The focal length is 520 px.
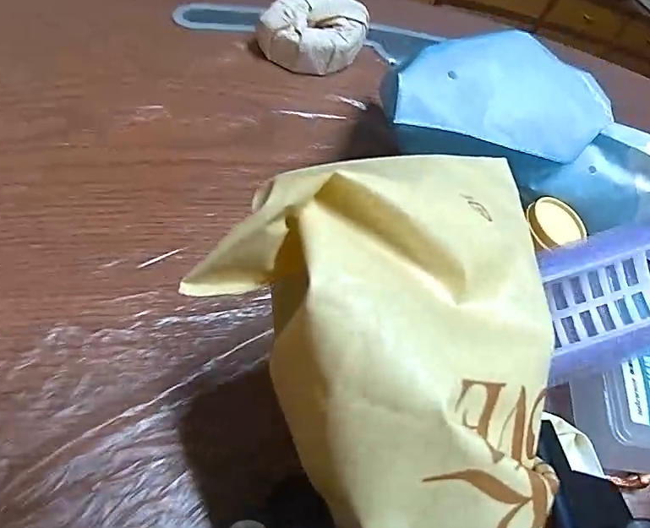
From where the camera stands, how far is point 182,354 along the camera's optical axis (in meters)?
0.15

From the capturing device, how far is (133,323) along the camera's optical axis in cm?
15.1

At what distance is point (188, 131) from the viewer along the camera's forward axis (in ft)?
0.67

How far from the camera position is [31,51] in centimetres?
21.4

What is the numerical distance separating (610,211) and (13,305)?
0.21 meters

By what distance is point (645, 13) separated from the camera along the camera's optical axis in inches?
71.29

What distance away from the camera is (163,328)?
0.15m

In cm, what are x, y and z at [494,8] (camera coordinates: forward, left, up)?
(167.7, -57.1, 96.2)

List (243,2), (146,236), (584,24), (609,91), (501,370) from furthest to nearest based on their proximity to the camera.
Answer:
(584,24), (609,91), (243,2), (146,236), (501,370)

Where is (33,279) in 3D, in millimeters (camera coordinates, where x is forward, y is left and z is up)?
(151, 96, -2)

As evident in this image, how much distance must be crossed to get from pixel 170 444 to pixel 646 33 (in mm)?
2546

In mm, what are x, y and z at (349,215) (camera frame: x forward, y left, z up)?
(81, -4, 8)

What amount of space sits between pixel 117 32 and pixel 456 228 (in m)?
0.23

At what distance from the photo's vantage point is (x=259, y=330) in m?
0.16

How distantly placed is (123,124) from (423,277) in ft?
0.55

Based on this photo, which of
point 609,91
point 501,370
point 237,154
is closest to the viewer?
point 501,370

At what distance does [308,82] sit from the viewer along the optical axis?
0.803 feet

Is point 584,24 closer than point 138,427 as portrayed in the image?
No

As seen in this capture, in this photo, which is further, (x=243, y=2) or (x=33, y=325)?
(x=243, y=2)

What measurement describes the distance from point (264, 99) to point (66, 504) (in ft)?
0.59

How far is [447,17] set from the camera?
0.33 m

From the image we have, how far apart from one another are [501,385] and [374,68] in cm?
22.7

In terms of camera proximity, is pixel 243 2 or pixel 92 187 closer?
pixel 92 187
